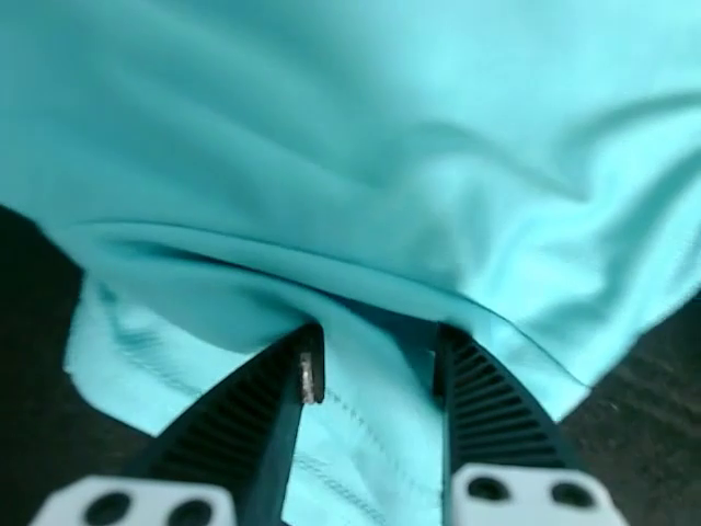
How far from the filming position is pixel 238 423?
0.094 m

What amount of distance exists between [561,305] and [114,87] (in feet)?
0.429

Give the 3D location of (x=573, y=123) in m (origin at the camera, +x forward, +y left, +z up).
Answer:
(0.132, -0.060, 0.035)

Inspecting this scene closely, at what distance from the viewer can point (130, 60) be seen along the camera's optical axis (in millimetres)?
123

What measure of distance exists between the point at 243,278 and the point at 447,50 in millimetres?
79

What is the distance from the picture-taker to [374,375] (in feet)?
0.461

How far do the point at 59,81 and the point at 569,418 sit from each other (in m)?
0.172

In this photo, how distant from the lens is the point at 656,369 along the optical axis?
0.512ft

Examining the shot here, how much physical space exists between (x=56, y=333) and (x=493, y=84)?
136mm

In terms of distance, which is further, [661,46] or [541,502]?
[661,46]

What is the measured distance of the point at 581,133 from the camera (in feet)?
0.433

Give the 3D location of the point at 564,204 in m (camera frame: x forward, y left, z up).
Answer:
(0.134, -0.059, 0.014)

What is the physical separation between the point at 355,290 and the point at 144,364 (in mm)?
61

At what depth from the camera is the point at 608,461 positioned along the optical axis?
0.527ft

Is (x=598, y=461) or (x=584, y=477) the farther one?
(x=598, y=461)

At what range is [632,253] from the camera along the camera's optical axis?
0.446 feet

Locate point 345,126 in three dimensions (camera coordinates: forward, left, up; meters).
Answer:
(0.131, 0.000, 0.034)

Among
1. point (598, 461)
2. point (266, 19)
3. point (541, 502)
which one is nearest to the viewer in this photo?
point (541, 502)

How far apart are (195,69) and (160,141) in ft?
0.066

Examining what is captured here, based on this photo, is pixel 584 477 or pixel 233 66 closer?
pixel 584 477

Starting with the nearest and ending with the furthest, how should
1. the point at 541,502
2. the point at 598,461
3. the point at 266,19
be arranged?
the point at 541,502 < the point at 266,19 < the point at 598,461

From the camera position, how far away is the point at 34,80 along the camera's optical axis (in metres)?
0.121

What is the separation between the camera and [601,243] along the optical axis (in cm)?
13.7
